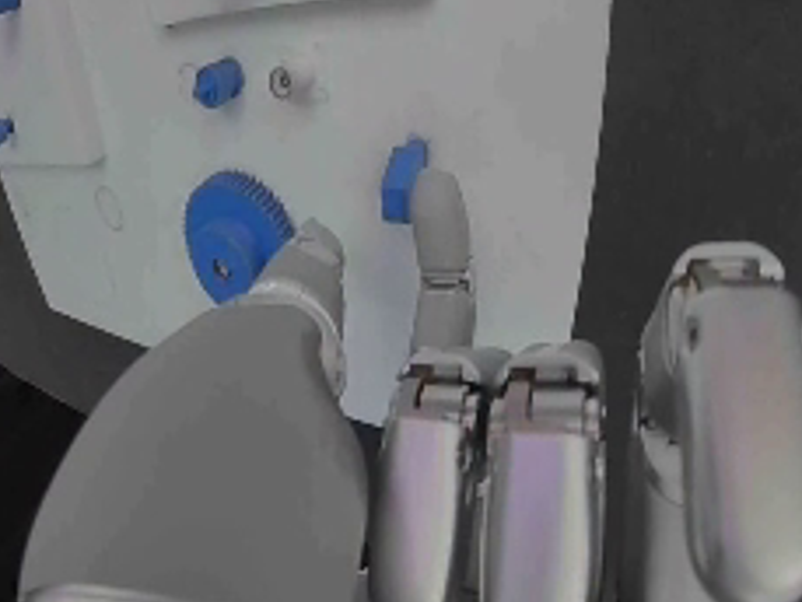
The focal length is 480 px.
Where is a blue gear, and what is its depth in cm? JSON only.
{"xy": [232, 222], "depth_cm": 19.7}
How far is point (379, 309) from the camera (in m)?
0.20
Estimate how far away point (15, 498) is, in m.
1.08
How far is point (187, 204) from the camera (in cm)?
21.1
